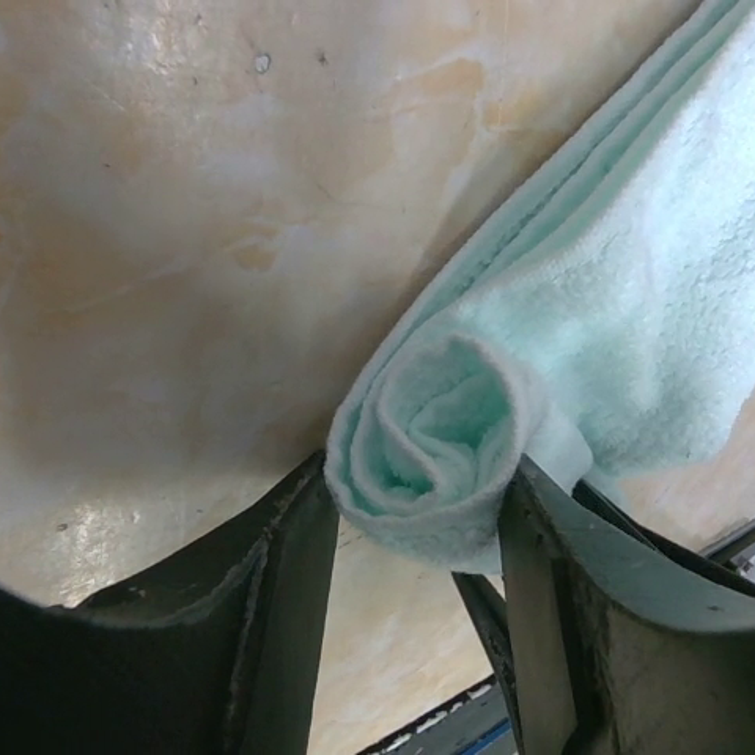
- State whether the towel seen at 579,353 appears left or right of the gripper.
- right
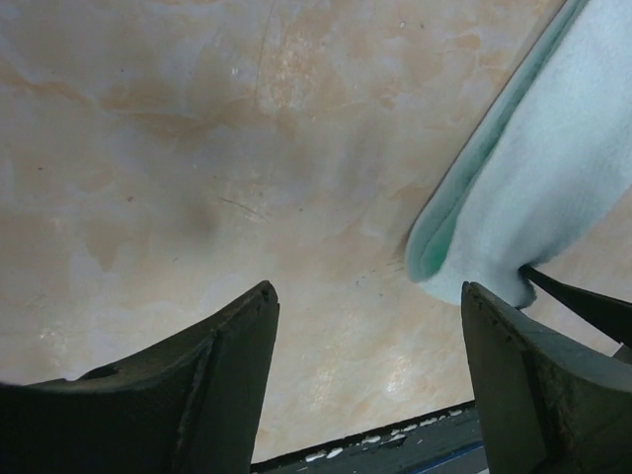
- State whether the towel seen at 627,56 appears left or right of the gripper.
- right
